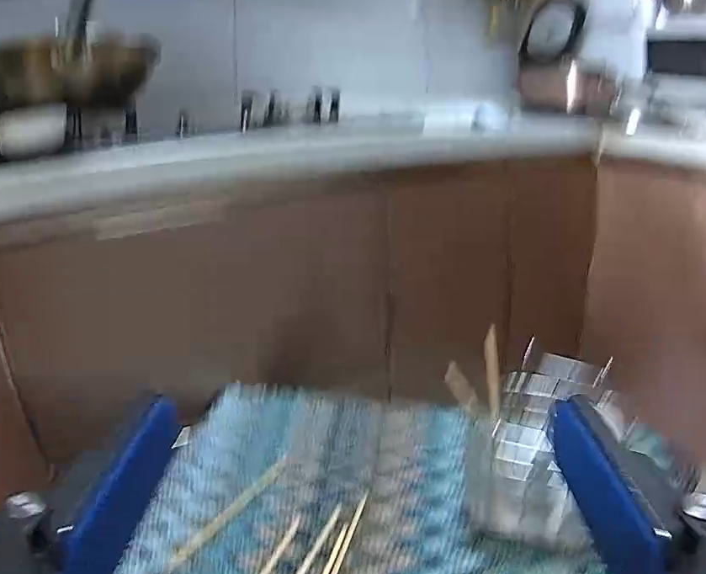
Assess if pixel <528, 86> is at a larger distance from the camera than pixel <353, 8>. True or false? True.
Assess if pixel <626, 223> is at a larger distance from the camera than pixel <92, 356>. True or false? True.
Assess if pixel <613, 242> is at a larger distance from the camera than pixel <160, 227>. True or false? True.
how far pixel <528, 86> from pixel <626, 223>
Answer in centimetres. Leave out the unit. 66.0
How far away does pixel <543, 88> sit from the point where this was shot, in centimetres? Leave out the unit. 144.1
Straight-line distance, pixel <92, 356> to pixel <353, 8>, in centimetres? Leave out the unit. 111.2
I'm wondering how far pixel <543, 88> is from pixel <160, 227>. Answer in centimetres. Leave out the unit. 129.4
